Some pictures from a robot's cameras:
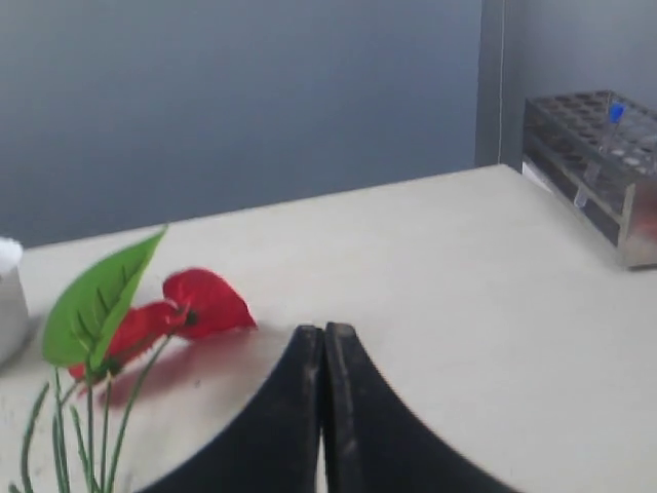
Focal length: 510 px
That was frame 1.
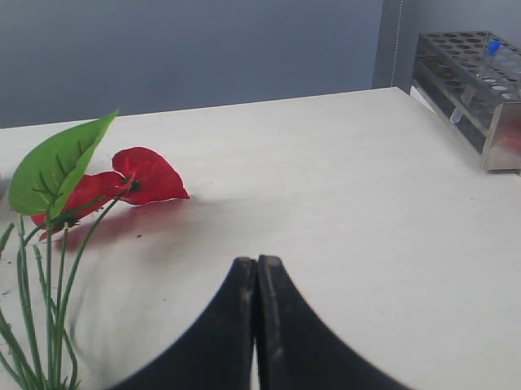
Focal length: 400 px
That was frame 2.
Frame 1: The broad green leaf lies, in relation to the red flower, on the left side of it in the image.
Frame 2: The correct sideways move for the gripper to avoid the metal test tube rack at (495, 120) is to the left.
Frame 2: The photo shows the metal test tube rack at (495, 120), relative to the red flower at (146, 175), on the right.
